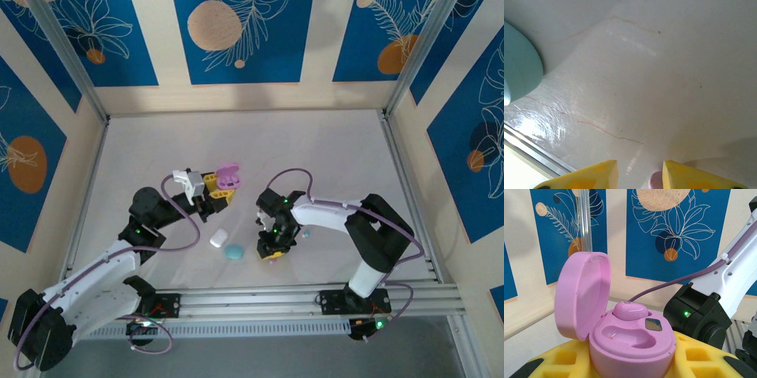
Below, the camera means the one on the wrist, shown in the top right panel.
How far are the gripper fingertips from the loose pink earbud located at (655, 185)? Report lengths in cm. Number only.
1.4
